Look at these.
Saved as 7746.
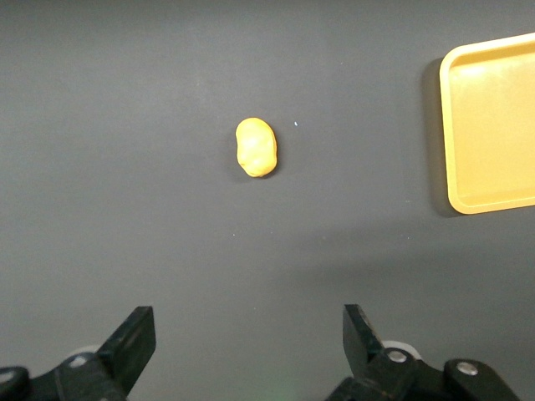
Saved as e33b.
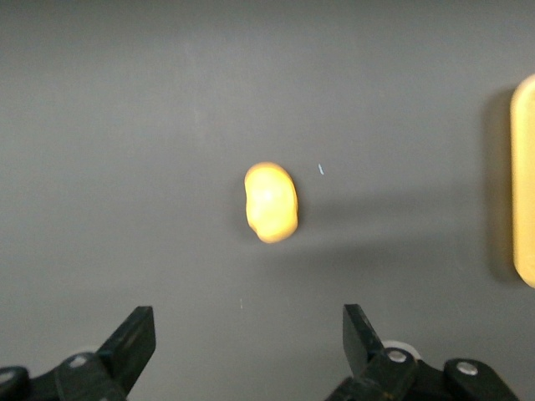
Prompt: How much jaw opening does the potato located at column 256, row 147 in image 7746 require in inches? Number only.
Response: 2.5

